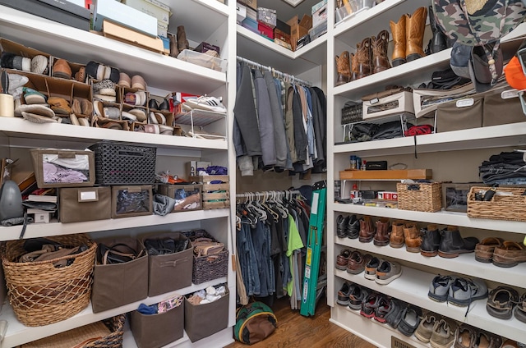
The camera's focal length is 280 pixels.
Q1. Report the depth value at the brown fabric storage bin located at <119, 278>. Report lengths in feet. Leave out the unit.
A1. 4.6

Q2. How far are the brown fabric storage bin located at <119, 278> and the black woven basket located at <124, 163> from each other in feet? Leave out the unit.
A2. 1.9

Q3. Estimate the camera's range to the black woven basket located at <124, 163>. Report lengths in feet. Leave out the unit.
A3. 4.8

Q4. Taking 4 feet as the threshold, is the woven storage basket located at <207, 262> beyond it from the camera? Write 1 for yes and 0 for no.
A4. 1

